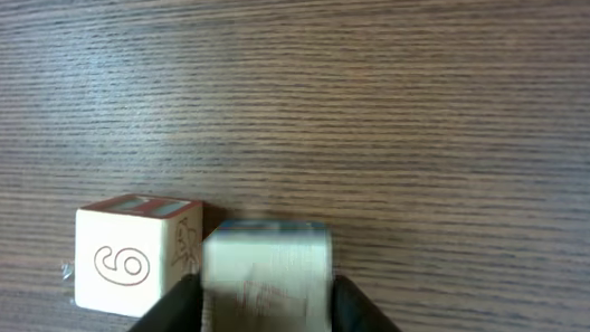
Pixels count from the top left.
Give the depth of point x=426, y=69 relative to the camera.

118 millimeters

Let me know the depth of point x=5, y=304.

141 millimeters

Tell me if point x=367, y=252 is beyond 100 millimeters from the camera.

yes

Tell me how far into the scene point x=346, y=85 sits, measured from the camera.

121 millimeters

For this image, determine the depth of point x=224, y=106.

125 millimeters

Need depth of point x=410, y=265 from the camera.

123 millimeters

